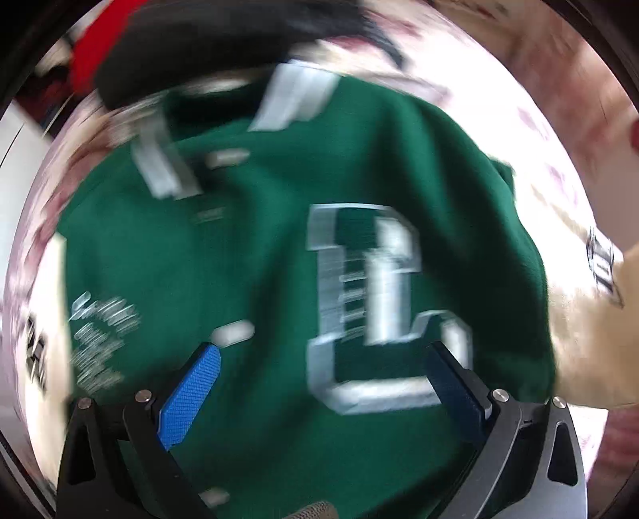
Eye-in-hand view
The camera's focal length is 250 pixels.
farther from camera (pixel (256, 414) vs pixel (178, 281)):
pixel (178, 281)
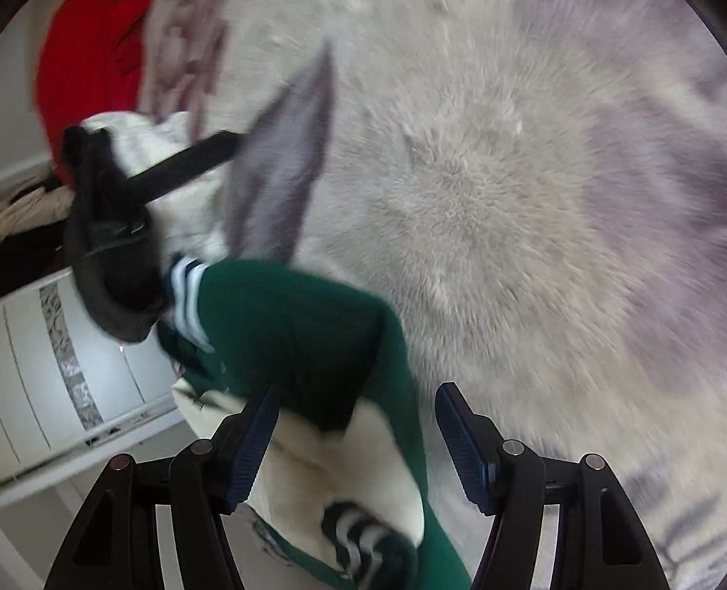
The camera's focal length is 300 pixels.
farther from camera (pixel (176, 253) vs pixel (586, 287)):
pixel (176, 253)
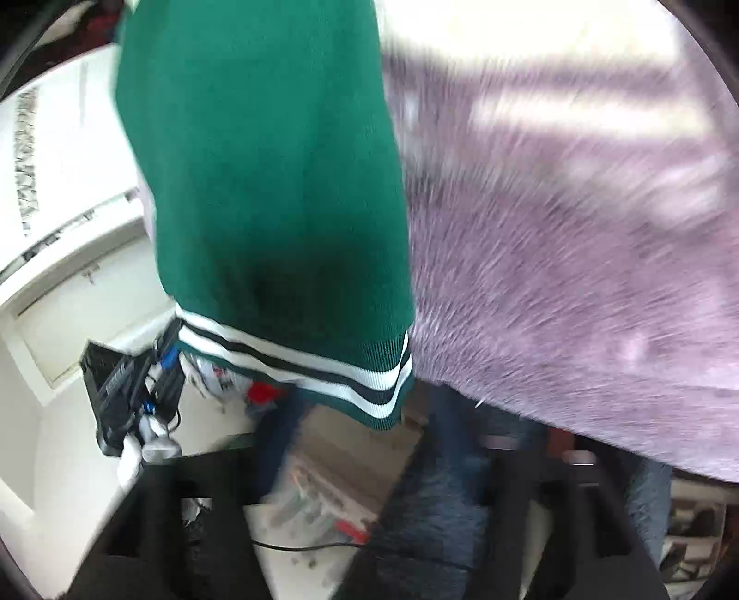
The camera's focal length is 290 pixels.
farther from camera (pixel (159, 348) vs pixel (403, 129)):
pixel (159, 348)
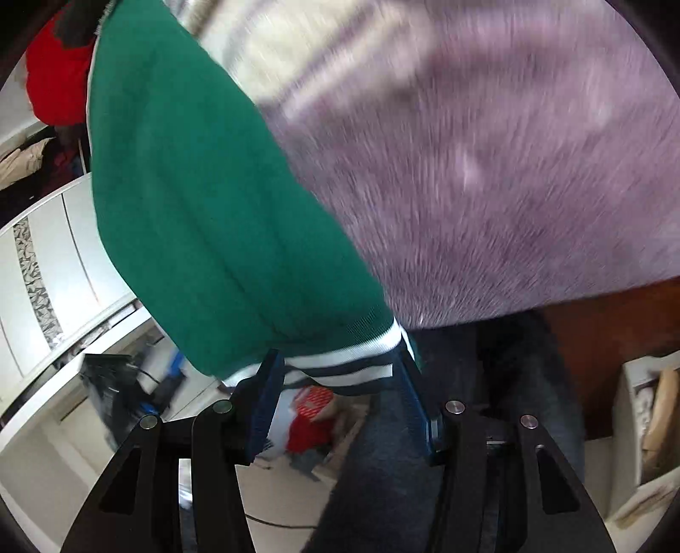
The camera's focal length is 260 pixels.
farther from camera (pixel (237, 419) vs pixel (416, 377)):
pixel (416, 377)
